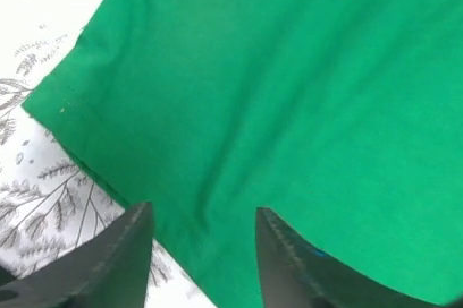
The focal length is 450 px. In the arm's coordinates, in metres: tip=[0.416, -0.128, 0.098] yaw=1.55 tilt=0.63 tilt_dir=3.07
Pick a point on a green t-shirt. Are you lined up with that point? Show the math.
Green t-shirt: at (345, 58)
Spot straight below the gripper: (198, 159)
Offset right in the picture ≈ 0.069 m
Offset up in the picture ≈ 0.050 m
Picture right, in the arm's axes = (cos(yaw), sin(yaw)) = (cos(1.55), sin(1.55)) = (0.021, 1.000)
Picture up, in the arm's axes = (-sin(yaw), cos(yaw)) = (-1.000, 0.021)
Move = offset right × picture right + offset up × picture up = 0.069 × (0.021, 1.000) + 0.050 × (-1.000, 0.021) = (-0.049, 0.070) m
Goal = tip + move = (0.416, -0.128) + (-0.049, 0.070) = (0.367, -0.058) m
Length of the move = √((-0.049)² + 0.070²) = 0.085 m
Lined up (within 0.02 m)? 0.085 ≥ 0.02, so no
